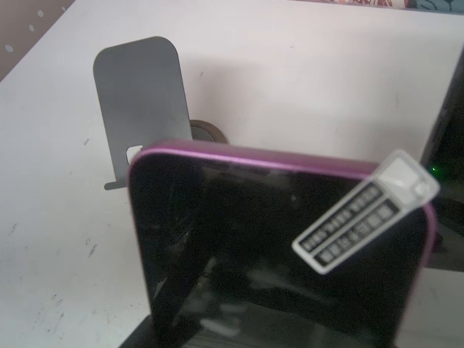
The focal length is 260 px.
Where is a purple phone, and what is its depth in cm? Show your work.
Position in the image: (273, 336)
Edges: (145, 275), (415, 275)
Size in pixels = 415 - 145 = 270 px
True size: about 7.1 cm
Distance = focal length * true size / size in pixels = 260 * 7.1 / 270 = 6.8 cm
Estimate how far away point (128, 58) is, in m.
0.191
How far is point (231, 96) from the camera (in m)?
0.293
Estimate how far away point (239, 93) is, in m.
0.292
